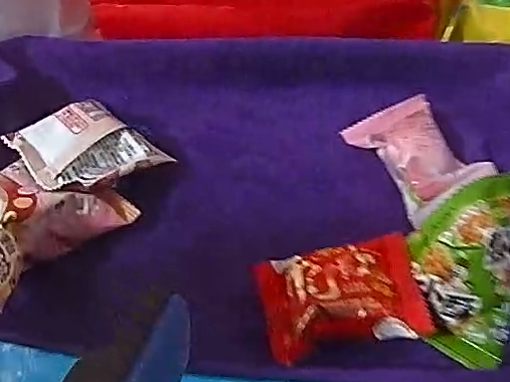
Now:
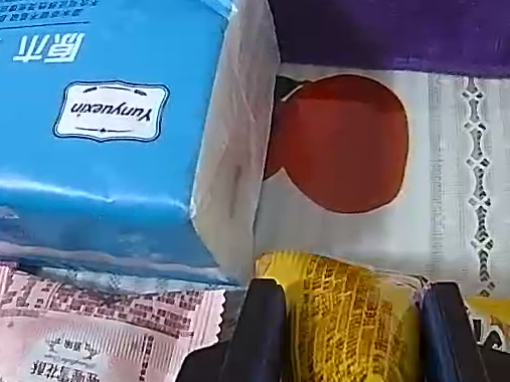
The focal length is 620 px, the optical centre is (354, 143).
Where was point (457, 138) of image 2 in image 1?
out of view
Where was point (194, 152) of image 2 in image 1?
out of view
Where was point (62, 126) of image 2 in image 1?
out of view
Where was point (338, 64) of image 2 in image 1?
out of view
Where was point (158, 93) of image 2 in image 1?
out of view
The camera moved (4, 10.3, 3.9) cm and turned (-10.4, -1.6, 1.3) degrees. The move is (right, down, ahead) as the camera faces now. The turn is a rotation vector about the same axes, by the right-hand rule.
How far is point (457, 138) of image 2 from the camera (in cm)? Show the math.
Match in image 1: out of view, so can't triangulate
Depth ≈ 19.8 cm
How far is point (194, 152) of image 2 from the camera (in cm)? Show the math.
Match in image 1: out of view, so can't triangulate
Depth ≈ 13.3 cm
